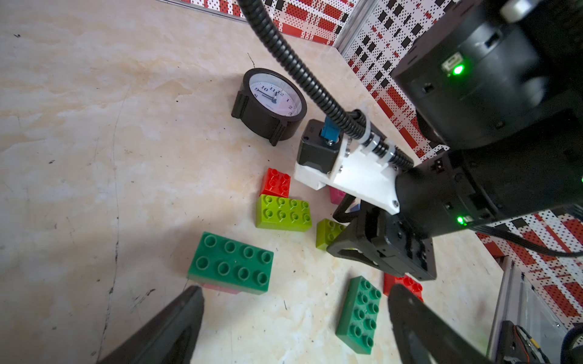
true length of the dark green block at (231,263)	62 millimeters
